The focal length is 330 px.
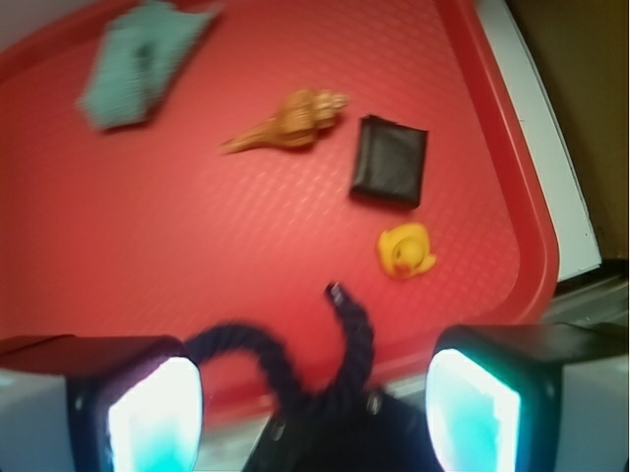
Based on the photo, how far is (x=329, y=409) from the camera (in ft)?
0.582

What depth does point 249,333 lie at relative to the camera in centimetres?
19.7

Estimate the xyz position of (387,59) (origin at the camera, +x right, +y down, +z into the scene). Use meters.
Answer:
(0.062, -0.127, 0.222)

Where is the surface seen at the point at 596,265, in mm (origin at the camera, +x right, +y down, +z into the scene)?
(204, 17, 205)

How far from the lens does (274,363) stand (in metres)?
0.187

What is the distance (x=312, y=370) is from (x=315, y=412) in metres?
0.029

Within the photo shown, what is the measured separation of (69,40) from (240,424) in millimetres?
307

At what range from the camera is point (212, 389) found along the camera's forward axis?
205 millimetres

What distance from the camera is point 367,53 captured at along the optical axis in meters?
0.223

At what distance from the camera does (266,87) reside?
22.3 centimetres

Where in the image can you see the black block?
[389,161]

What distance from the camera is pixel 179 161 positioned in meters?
0.222

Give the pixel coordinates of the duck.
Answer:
[406,250]

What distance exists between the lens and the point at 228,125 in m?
0.222

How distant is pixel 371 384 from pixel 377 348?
0.077ft
